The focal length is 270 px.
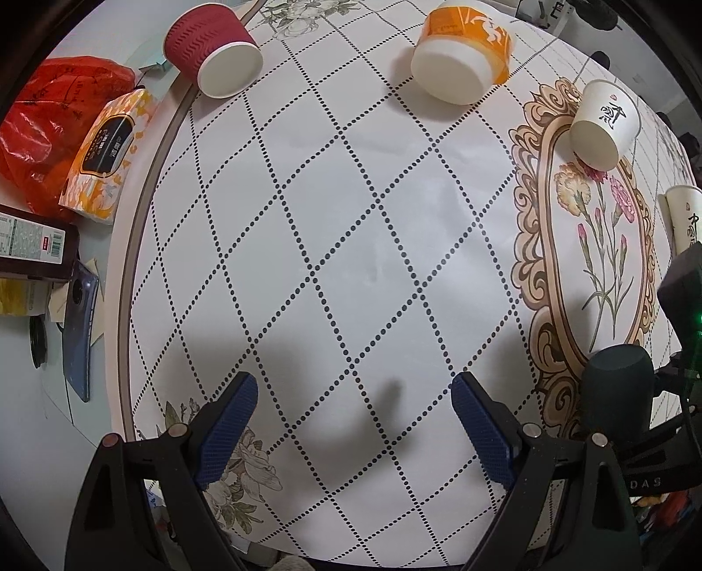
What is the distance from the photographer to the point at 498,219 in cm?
15.6

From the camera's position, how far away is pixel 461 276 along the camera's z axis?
0.157m

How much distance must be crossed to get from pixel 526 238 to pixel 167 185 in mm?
282

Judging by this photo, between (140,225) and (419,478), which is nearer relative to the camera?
(419,478)

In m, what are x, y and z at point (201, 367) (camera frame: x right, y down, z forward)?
(-0.108, 0.049, 0.166)

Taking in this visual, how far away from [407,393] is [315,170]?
0.156 m

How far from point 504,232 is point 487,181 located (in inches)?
1.49

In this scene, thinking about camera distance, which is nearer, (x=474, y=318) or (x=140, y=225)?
(x=474, y=318)

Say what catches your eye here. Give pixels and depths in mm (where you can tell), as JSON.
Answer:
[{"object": "tissue pack", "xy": [107, 153]}, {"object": "orange-and-white cup", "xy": [460, 52]}, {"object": "red ribbed paper cup", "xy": [215, 48]}, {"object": "checked tablecloth", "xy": [351, 219], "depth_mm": 163}]

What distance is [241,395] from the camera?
9.3 centimetres

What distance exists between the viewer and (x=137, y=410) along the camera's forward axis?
17.0cm

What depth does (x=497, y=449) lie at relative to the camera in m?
0.065

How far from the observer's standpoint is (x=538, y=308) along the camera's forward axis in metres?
0.152

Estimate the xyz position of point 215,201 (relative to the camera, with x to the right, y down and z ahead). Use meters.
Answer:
(-0.100, -0.071, 0.170)

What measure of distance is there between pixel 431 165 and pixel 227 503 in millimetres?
307

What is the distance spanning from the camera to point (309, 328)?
0.531ft

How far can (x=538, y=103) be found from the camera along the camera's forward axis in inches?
6.10
